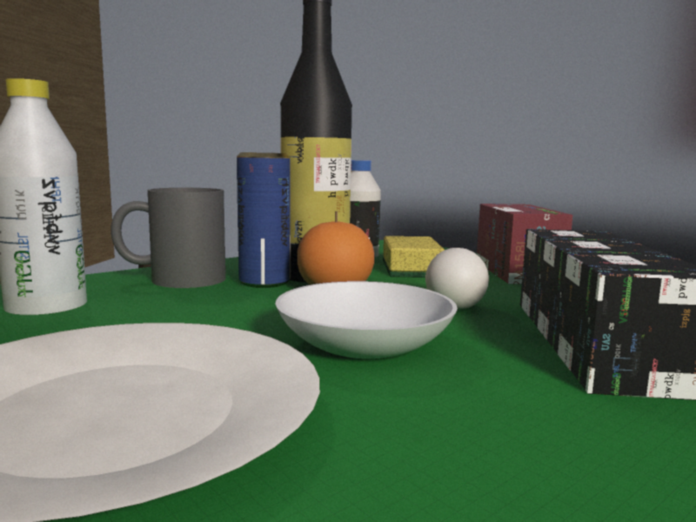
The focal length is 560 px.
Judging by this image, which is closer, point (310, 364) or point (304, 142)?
point (310, 364)

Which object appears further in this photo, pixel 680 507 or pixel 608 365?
pixel 608 365

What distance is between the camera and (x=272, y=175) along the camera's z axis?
0.537m

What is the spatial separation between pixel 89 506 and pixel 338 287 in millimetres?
281

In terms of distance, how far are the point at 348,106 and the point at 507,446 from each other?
1.323 ft

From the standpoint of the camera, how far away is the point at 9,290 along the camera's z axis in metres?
0.454

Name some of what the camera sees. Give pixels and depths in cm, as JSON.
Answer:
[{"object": "bottle", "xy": [316, 132], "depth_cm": 55.7}, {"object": "mug", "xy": [179, 236], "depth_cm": 54.4}, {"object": "sponge", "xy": [409, 255], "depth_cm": 61.7}, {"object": "can", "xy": [263, 218], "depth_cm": 54.3}]

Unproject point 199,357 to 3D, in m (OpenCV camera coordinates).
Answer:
(-0.093, 0.060, 0.348)

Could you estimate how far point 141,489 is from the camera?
0.200m

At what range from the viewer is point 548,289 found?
0.416 metres

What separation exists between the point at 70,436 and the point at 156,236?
12.56 inches

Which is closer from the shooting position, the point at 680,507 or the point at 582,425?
the point at 680,507

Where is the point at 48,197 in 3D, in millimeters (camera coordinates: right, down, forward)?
(-240, -51, 446)

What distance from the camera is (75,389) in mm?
307

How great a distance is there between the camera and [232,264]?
2.217 feet

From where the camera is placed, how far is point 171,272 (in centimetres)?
55.1

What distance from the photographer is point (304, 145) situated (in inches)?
22.07

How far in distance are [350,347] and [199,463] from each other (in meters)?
0.141
